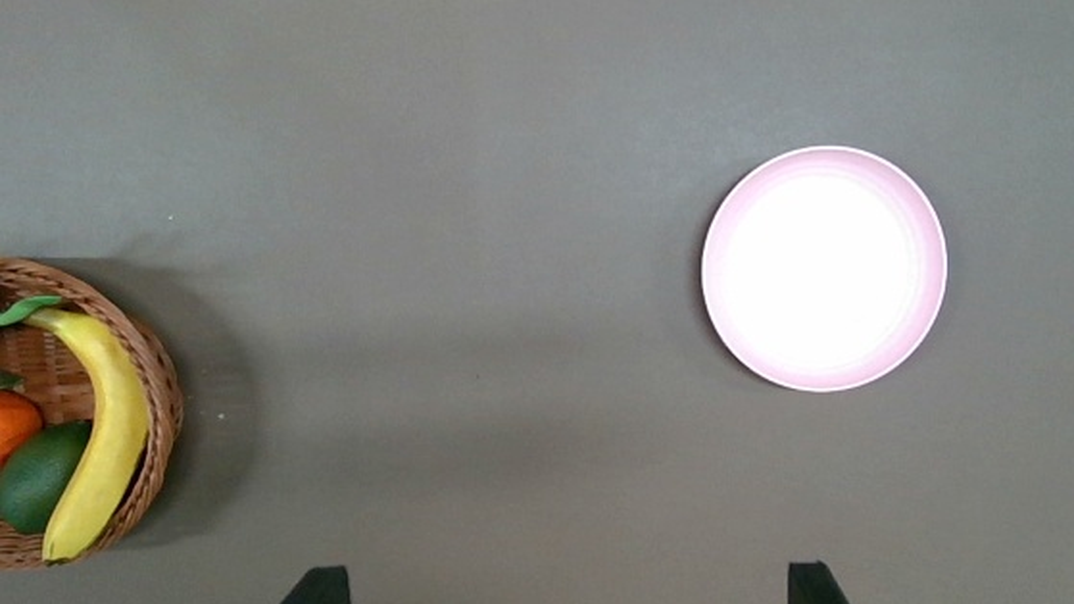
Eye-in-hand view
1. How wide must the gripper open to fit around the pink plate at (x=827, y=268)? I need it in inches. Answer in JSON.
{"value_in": 7.8}
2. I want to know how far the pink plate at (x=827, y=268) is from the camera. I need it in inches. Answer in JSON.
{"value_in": 23.7}
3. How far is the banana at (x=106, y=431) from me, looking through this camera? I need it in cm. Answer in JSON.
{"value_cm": 56.6}
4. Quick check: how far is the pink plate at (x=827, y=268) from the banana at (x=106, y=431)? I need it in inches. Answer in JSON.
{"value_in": 22.8}
